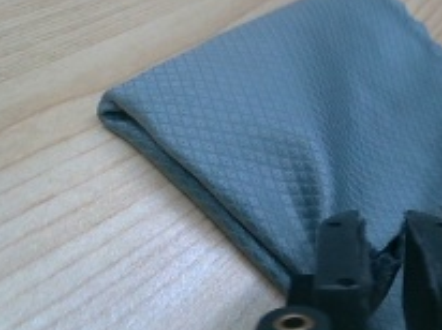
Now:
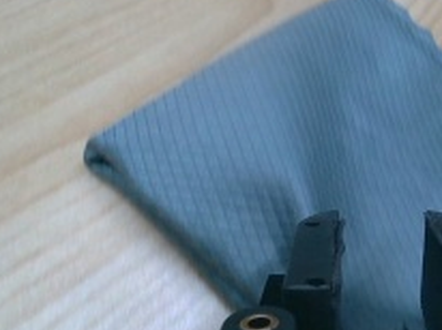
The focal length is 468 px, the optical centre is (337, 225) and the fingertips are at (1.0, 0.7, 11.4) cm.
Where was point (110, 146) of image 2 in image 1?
[130, 97]
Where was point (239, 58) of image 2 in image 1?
[255, 27]
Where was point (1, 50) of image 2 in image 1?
[4, 6]
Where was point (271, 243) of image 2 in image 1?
[288, 196]
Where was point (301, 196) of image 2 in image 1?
[318, 154]
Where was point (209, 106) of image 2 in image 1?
[229, 66]
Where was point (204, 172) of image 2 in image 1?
[227, 126]
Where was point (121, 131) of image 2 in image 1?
[141, 84]
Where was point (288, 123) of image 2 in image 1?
[305, 88]
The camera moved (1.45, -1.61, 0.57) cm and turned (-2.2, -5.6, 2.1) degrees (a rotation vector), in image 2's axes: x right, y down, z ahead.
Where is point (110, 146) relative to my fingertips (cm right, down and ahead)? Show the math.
Match in image 1: (130, 97)
Lens distortion: small
Corrected for the turn = (130, 97) rotated by (2.2, 5.6, -2.1) degrees = (176, 89)
Parallax in x = 176 − 110 = 66 px
Pixels from centre = 176 − 337 = -161 px
Depth = (focal length × move right − pixels from centre × move ahead) ÷ parallax = (468 × 1.45 − (-161) × 0.57) ÷ 66 = (678.6 − (-91.77)) ÷ 66 = 770.37 ÷ 66 = 11.7 cm
Right of the camera = (x − centre x) × depth ÷ focal length = (110 − 337) × 11.7 ÷ 468 = -5.7 cm
Down from the camera = (y − centre y) × depth ÷ focal length = (146 − 225) × 11.7 ÷ 468 = -2.0 cm
Offset = (right, down, depth) − fingertips = (-5.7, -2.0, 11.7) − (1.0, 0.7, 11.4) = (-6.7, -2.7, 0.3) cm
Between the fingers? no
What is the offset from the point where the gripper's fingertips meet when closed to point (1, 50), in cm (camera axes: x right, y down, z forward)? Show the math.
Match in image 1: (4, 6)
Lens distortion: small
Corrected for the turn = (4, 6) rotated by (2.2, 5.6, -2.1) degrees = (56, 9)
Parallax in x = 56 − 1 = 55 px
Pixels from centre = 56 − 337 = -281 px
Depth = (focal length × move right − pixels from centre × move ahead) ÷ parallax = (468 × 1.45 − (-281) × 0.57) ÷ 55 = (678.6 − (-160.17)) ÷ 55 = 838.77 ÷ 55 = 15.3 cm
Right of the camera = (x − centre x) × depth ÷ focal length = (1 − 337) × 15.3 ÷ 468 = -11.0 cm
Down from the camera = (y − centre y) × depth ÷ focal length = (50 − 225) × 15.3 ÷ 468 = -5.7 cm
Offset = (right, down, depth) − fingertips = (-11.0, -5.7, 15.3) − (1.0, 0.7, 11.4) = (-12.0, -6.4, 3.9) cm
Between the fingers? no
